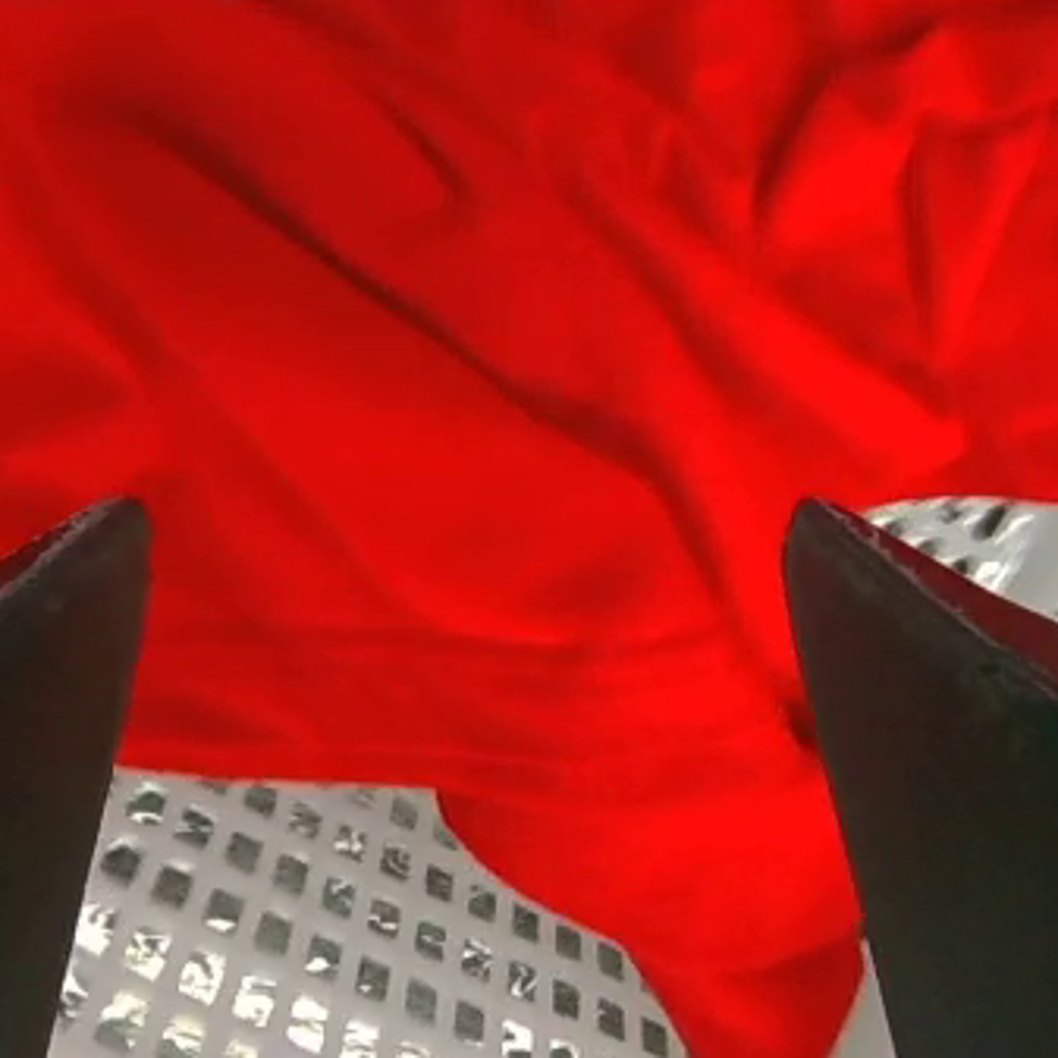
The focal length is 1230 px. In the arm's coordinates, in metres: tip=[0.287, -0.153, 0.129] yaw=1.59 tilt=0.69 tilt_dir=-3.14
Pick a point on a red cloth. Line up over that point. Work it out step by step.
Red cloth: pixel (475, 280)
Going straight down, the gripper lands at: (463, 398)
Error right in the picture ≈ 0.002 m
Error up in the picture ≈ 0.022 m
Picture right, in the arm's axes = (cos(yaw), sin(yaw)) = (cos(1.59), sin(1.59)) = (-0.019, 1.000)
Picture up, in the arm's axes = (-sin(yaw), cos(yaw)) = (-1.000, -0.019)
Move = error right · picture right + error up · picture up = 0.002 · (-0.019, 1.000) + 0.022 · (-1.000, -0.019) = (-0.022, 0.002) m
Target = tip + move = (0.287, -0.153) + (-0.022, 0.002) = (0.265, -0.151) m
Length of the move = √((-0.022)² + 0.002²) = 0.022 m
Lined up to begin with (within 0.02 m)? 0.022 ≥ 0.02, so no
